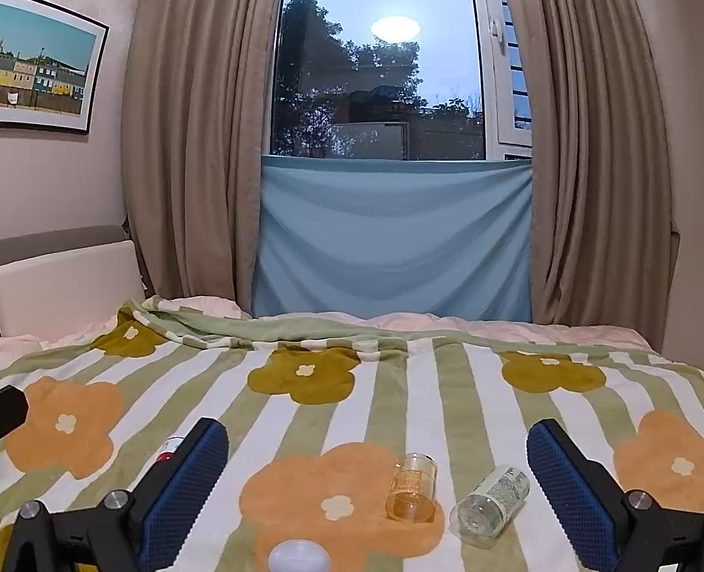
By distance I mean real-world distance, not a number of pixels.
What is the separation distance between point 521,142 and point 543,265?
0.482 meters

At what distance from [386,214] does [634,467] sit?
110.6cm

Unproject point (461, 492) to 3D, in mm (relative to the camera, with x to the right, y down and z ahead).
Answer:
(146, 278, 411)

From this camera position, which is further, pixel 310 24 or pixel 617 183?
pixel 310 24

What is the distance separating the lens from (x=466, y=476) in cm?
44.5

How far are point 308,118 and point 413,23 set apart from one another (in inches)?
23.60

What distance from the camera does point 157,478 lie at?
7.0 cm

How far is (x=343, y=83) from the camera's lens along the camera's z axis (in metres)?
1.255

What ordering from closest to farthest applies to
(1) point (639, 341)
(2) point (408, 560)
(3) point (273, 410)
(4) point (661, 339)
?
(2) point (408, 560)
(3) point (273, 410)
(1) point (639, 341)
(4) point (661, 339)

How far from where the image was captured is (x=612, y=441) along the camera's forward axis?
0.434m

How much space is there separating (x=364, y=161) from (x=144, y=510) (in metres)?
1.313

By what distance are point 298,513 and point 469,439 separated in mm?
299

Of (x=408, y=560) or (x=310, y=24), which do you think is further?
(x=310, y=24)

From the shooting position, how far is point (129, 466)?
17.21 inches

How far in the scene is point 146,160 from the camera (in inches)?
45.13

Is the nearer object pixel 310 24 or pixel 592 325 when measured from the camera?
pixel 592 325

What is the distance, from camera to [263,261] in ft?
4.439

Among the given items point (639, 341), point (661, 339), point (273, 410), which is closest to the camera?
point (273, 410)

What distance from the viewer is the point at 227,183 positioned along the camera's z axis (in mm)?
1158

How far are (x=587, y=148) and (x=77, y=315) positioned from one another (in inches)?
67.50

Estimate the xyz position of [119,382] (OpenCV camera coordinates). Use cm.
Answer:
(-49.9, 19.0, 62.8)

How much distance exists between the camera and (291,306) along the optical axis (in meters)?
1.381

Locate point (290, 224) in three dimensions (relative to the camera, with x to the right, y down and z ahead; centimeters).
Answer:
(-22.9, -23.3, 132.0)
